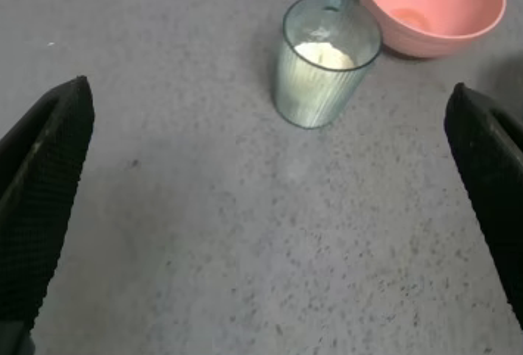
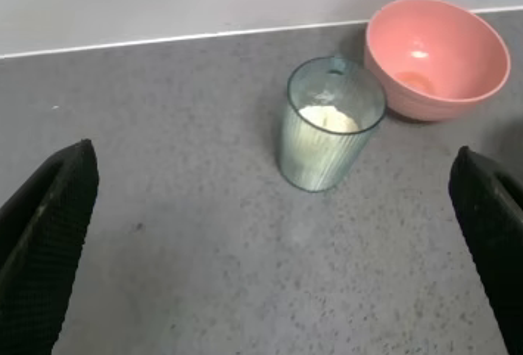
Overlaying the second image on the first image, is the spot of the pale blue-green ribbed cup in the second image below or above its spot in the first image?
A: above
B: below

B

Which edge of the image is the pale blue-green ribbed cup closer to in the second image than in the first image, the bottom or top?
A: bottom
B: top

A

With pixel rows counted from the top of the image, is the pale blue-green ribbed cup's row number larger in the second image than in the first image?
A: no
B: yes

B

